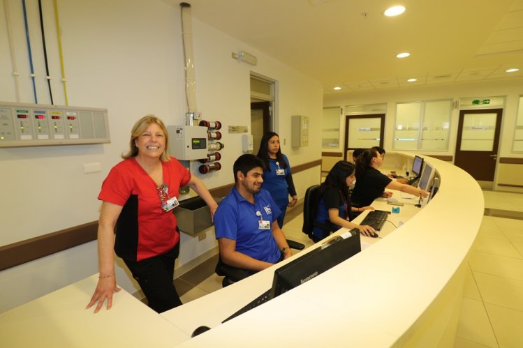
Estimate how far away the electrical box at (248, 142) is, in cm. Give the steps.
Edge pixels: (247, 133), (247, 153)
True size ≈ 27.8 cm
Apparent size = 153 - 133 = 20 px
Focal length ≈ 250 px
Distance from the camera = focal length · true size / apparent size = 250 · 27.8 / 20 = 347.5 cm
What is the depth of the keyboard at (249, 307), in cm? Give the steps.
Edge pixels: (221, 323), (271, 289)
True size ≈ 20.6 cm
Apparent size = √((271 - 221)² + (323 - 289)²) = 60 px
Distance from the camera = focal length · true size / apparent size = 250 · 20.6 / 60 = 85.8 cm
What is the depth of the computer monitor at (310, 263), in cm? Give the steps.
Edge pixels: (271, 288), (360, 238)
True size ≈ 33.9 cm
Apparent size = √((360 - 271)² + (288 - 238)²) = 102 px
Distance from the camera = focal length · true size / apparent size = 250 · 33.9 / 102 = 83.1 cm
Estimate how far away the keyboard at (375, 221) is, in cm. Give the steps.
Edge pixels: (386, 211), (376, 230)
True size ≈ 19.9 cm
Apparent size = √((386 - 376)² + (230 - 211)²) = 21 px
Distance from the camera = focal length · true size / apparent size = 250 · 19.9 / 21 = 236.9 cm
